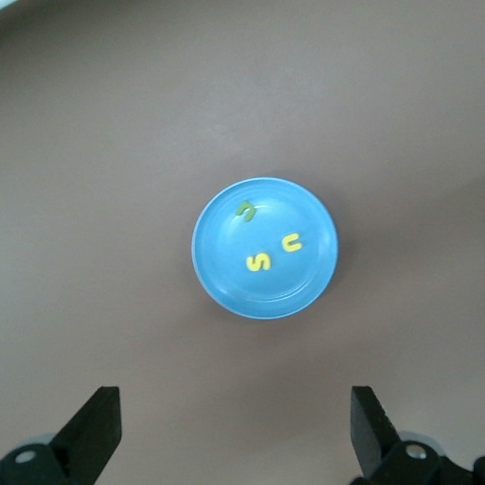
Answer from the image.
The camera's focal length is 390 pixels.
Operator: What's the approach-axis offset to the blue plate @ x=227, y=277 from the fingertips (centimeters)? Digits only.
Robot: 39.3
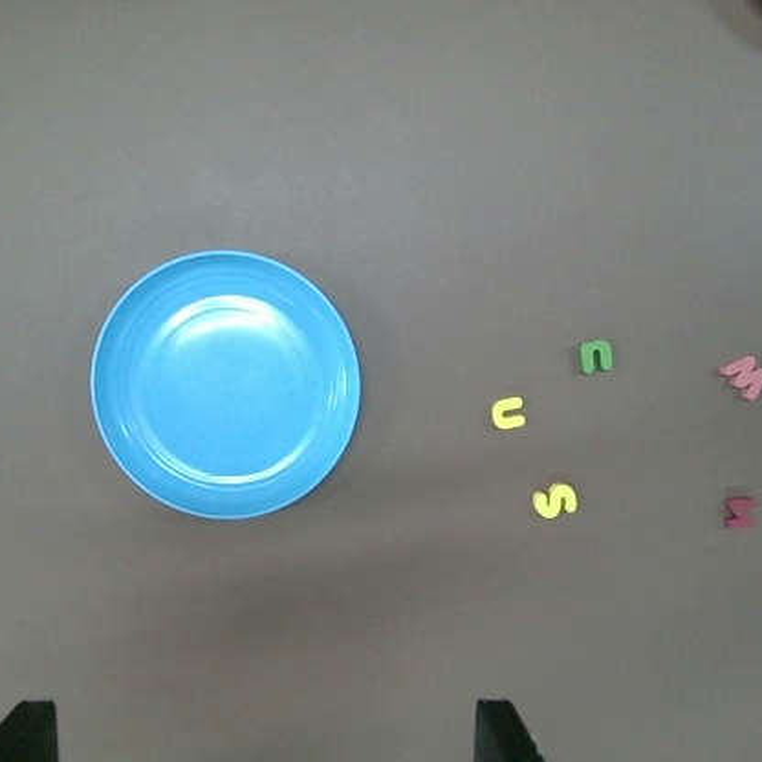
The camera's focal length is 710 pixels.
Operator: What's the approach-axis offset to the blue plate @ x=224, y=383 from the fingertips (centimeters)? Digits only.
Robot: 38.2
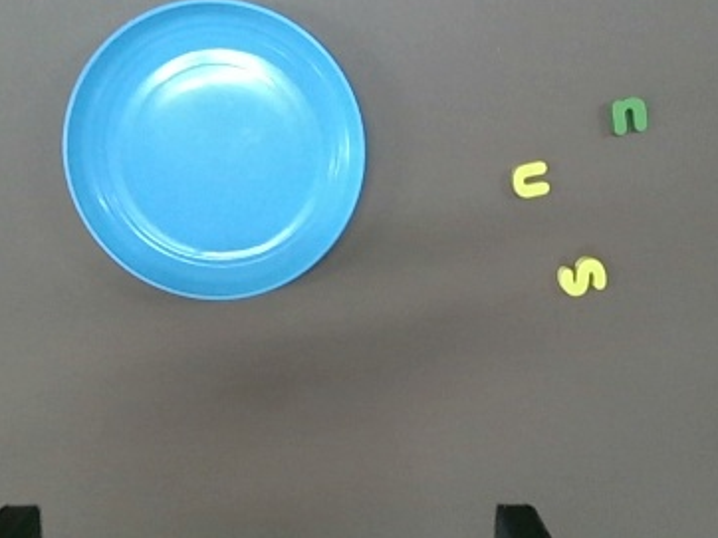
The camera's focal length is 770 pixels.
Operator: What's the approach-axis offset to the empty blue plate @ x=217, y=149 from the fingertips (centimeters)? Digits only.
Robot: 36.5
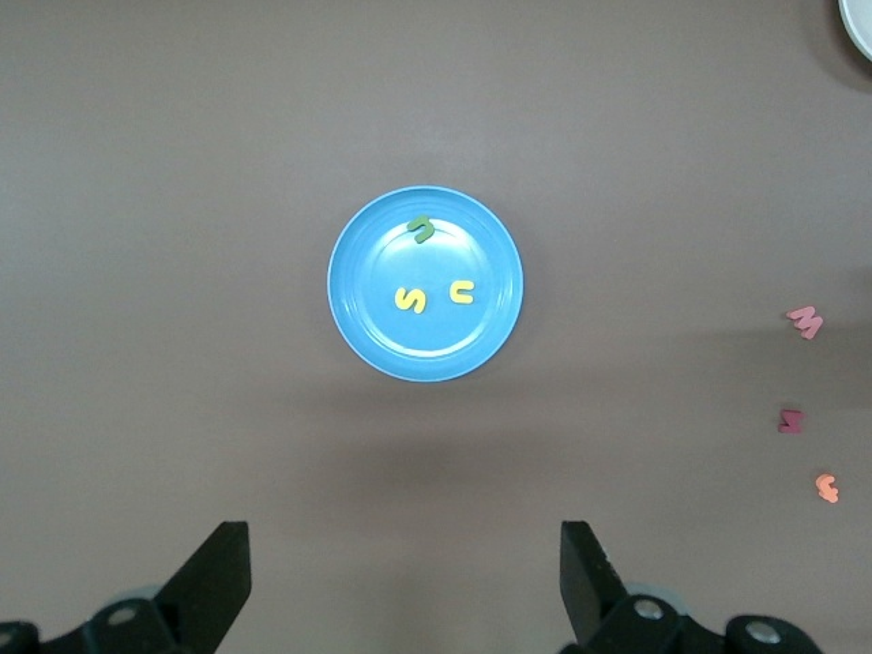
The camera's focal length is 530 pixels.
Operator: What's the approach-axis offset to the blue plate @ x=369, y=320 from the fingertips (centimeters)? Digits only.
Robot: 39.6
